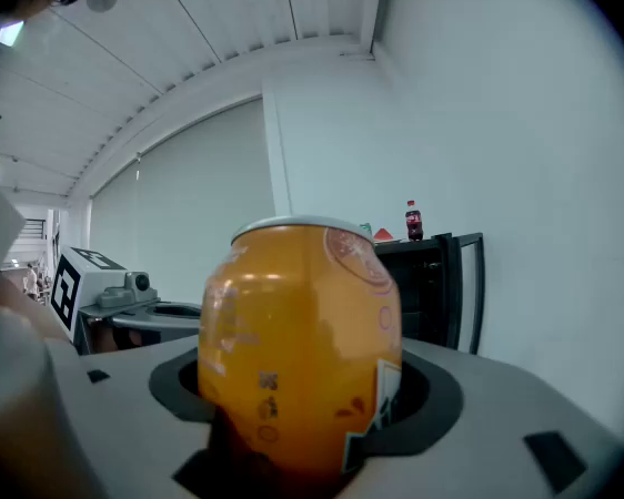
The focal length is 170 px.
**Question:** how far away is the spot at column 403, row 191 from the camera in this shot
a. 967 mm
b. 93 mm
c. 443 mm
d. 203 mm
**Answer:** a

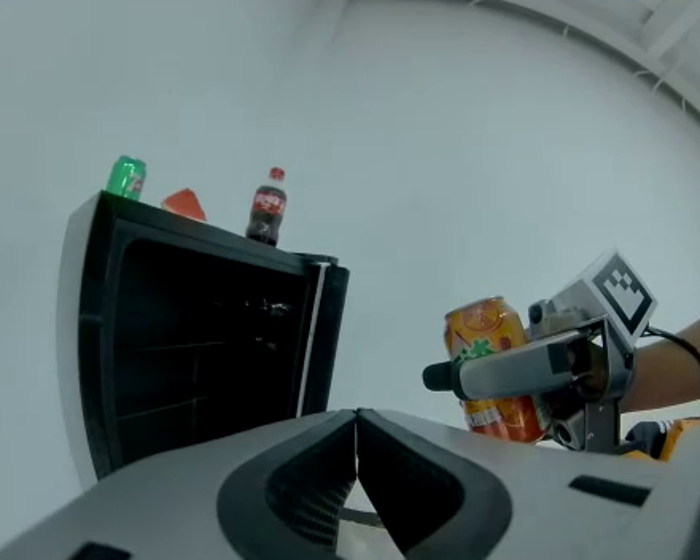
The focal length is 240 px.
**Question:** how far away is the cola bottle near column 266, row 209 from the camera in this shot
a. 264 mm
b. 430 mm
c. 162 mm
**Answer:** b

